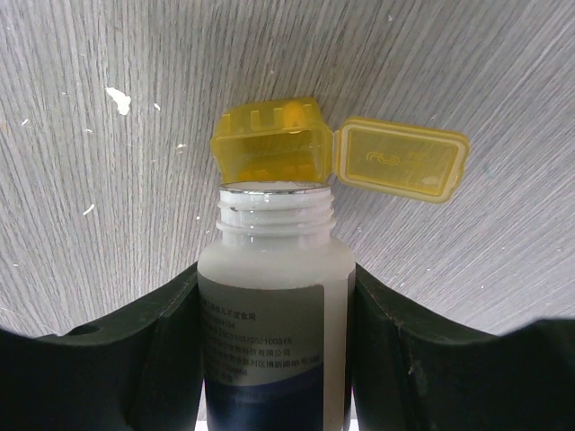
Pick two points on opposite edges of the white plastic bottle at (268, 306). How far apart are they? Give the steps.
Real size: about 4.4 cm
Endpoints: (202, 306), (350, 306)
Size in the image = 350 - 202 = 148 px
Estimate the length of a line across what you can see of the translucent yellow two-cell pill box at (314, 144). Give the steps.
Real size: about 8.0 cm
Endpoints: (214, 135), (465, 159)
Size in the image = sqrt((465 - 214)^2 + (159 - 135)^2) = 252 px
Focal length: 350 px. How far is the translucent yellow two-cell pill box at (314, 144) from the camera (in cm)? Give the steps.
Distance from the camera = focal length * real size / size in the image = 350 * 8.0 / 252 = 11.1 cm
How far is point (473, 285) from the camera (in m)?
0.253
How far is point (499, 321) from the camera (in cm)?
30.9
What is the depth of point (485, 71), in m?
0.127
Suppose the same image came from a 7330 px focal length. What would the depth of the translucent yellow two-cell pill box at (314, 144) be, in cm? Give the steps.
Distance from the camera = focal length * real size / size in the image = 7330 * 8.0 / 252 = 232.7 cm
